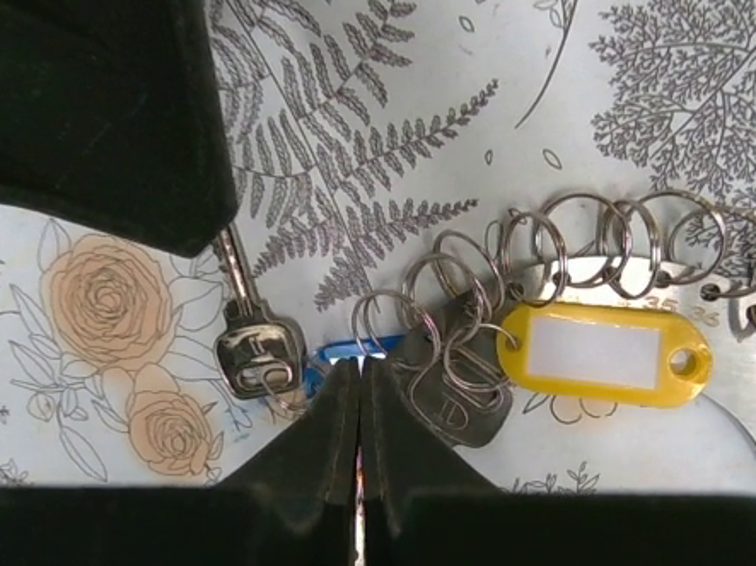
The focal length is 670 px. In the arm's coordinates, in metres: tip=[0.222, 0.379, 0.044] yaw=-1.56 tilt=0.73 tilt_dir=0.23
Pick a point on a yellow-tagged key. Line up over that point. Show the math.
Yellow-tagged key: pixel (596, 352)
Spot straight below the gripper: (382, 343)
Gap right in the image ~ 0.053 m
Gap up in the image ~ 0.002 m
Image right, in the arm's axes = (cos(yaw), sin(yaw)) = (cos(-1.56), sin(-1.56)) = (0.011, -1.000)
Image up, in the arm's axes = (-sin(yaw), cos(yaw)) = (1.000, 0.011)
Move = gap right * image right + gap up * image up = 0.053 * (0.011, -1.000) + 0.002 * (1.000, 0.011) = (0.003, -0.053) m
Target = tip + move = (0.222, 0.379) + (0.003, -0.053) = (0.225, 0.326) m
Distance to move = sqrt(0.003**2 + (-0.053)**2) = 0.053 m
Lined up before the move (within 0.02 m)? 0.053 >= 0.02, so no
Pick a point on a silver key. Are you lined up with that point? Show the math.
Silver key: pixel (261, 346)
Spot straight below the gripper: (382, 343)
Gap right in the image ~ -0.032 m
Gap up in the image ~ -0.002 m
Image right, in the arm's axes = (cos(yaw), sin(yaw)) = (cos(-1.56), sin(-1.56)) = (0.011, -1.000)
Image up, in the arm's axes = (-sin(yaw), cos(yaw)) = (1.000, 0.011)
Move = gap right * image right + gap up * image up = -0.032 * (0.011, -1.000) + (-0.002) * (1.000, 0.011) = (-0.002, 0.032) m
Target = tip + move = (0.222, 0.379) + (-0.002, 0.032) = (0.220, 0.411) m
Distance to move = sqrt((-0.002)**2 + 0.032**2) = 0.032 m
Lined up (within 0.02 m)? 0.032 >= 0.02, so no
